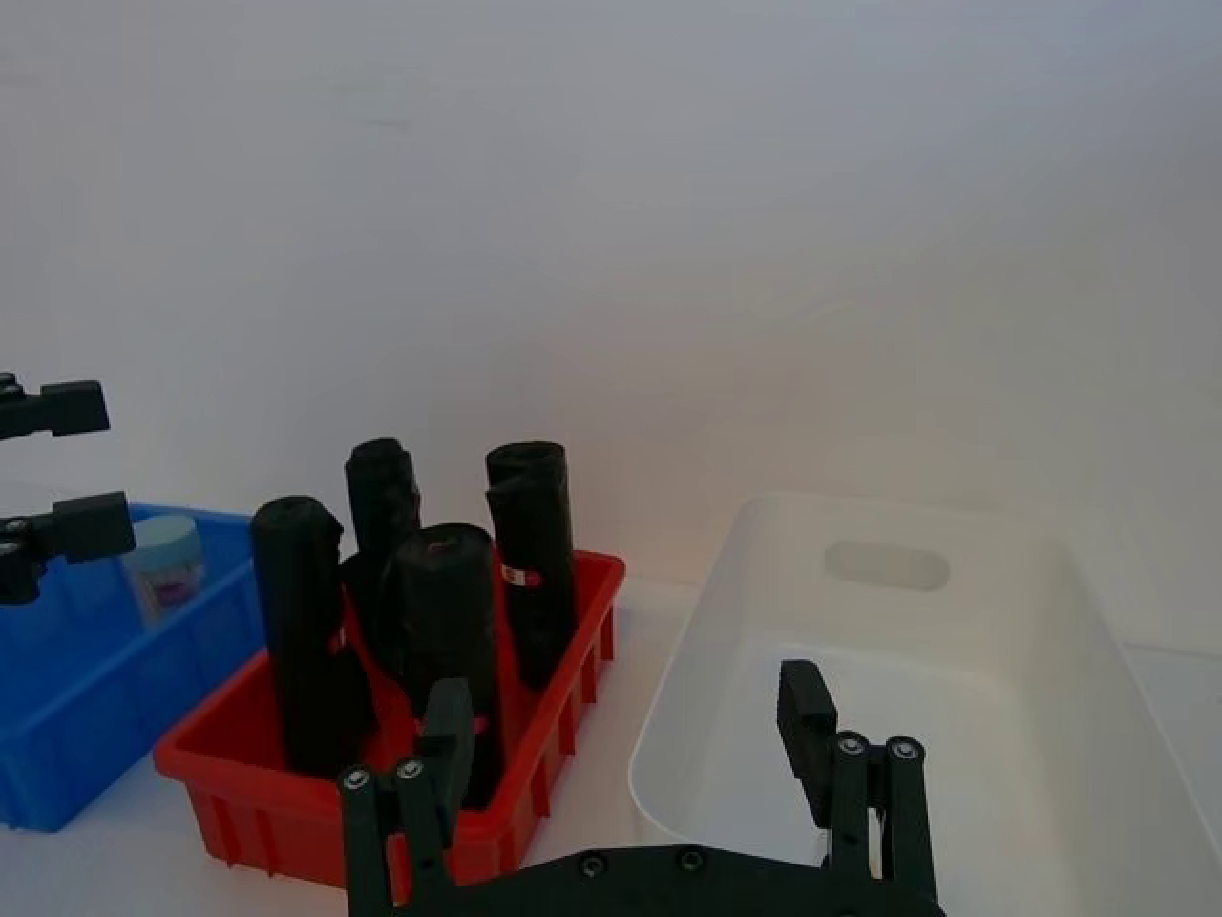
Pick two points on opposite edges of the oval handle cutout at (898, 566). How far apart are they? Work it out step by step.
Physical size ≈ 7.7 cm
Edges: (825, 558), (950, 573)
Apparent size = √((950 − 825)² + (573 − 558)²) = 126 px
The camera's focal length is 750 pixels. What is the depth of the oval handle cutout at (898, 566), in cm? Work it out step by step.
Distance from the camera = focal length × physical size / apparent size = 750 × 7.7 / 126 = 45.8 cm
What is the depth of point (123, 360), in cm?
69.5
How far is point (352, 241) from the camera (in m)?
0.583
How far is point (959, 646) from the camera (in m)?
0.485
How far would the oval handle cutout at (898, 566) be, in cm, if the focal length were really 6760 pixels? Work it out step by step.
Distance from the camera = focal length × physical size / apparent size = 6760 × 7.7 / 126 = 413.1 cm
